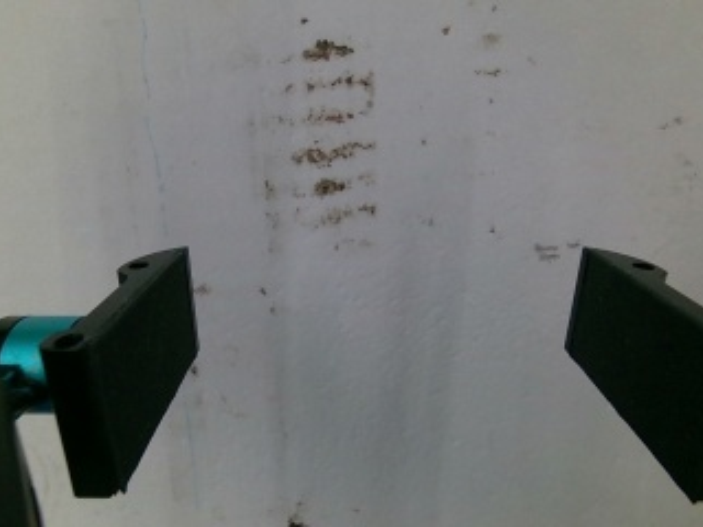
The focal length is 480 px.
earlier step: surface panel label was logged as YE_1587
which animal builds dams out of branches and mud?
Beavers build dams from branches and mud.
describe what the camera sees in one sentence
A pale, scuffed surface with rows of brownish marks and a faint blue line, framed by black gripper jaws with a bit of teal at the left edge.
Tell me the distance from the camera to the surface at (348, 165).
~16.5 cm.
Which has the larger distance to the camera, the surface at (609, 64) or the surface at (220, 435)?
The surface at (220, 435).
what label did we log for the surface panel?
It was YE_1587.
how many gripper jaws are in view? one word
Two
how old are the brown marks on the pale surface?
Can't tell from the photo.
